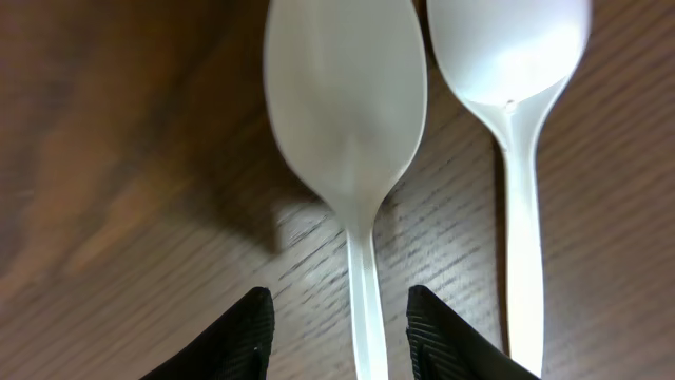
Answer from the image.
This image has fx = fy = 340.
How far apart, point to point, are the surface at (631, 125) and the surface at (605, 127)? Measure in cm. Digits only.
0.7
dist the surface at (354, 141) to the surface at (478, 223)? Measure in cm. Digits only.
4.7
What distance separates the surface at (531, 157) from the surface at (499, 246)? Measure in cm. Digits only.
3.0
How far away from the viewer does the surface at (276, 286) sit? Measure in cm. Digits only.
11.4
What's the z-distance of the surface at (354, 141) from the camera? Measure in cm. Digits only.
9.3
the surface at (531, 157) further than 5 centimetres from cam
yes
How far from the camera would you say the surface at (605, 127) is? Measure in cm. Digits only.
9.4
